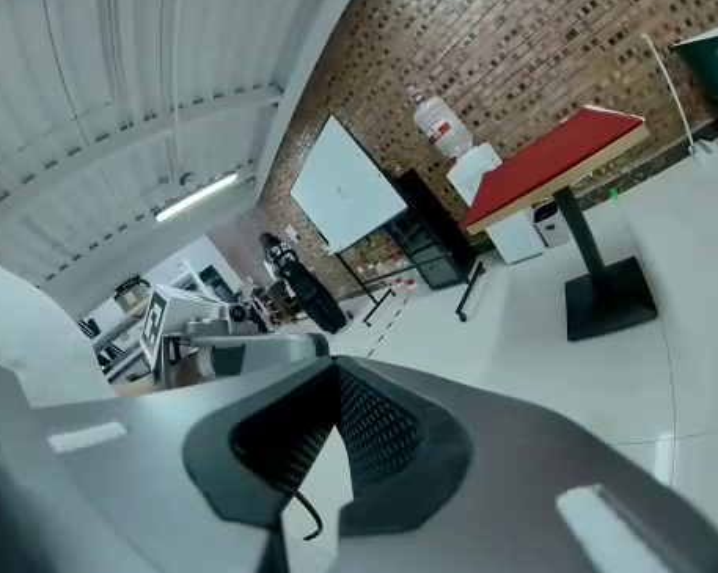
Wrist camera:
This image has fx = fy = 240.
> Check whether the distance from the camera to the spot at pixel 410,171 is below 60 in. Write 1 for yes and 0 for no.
0
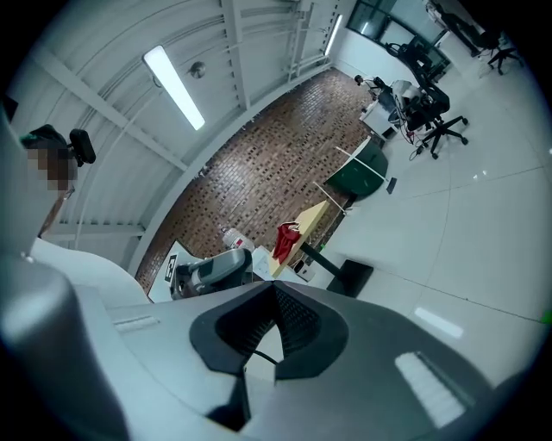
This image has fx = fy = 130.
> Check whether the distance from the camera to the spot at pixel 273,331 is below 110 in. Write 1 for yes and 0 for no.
1
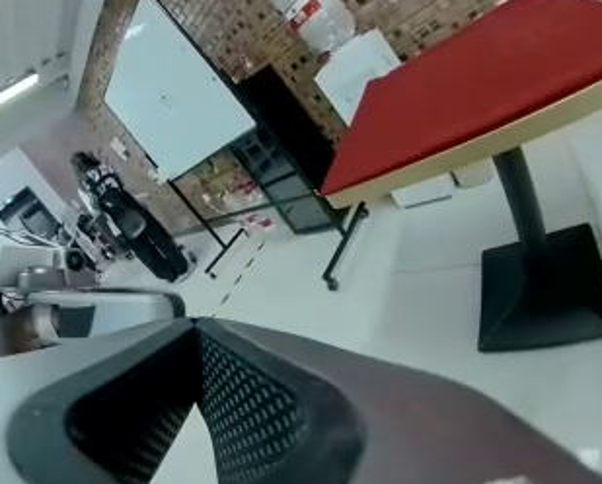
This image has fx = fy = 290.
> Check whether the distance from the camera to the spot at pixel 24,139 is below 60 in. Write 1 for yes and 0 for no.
0
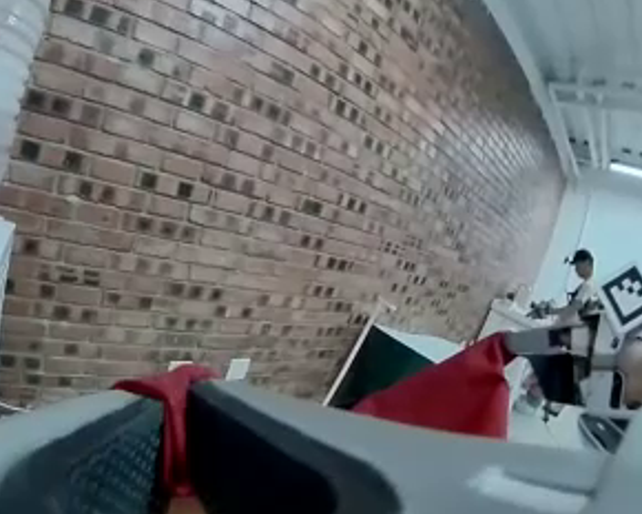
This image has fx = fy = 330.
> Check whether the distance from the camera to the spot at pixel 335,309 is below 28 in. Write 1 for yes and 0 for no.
0
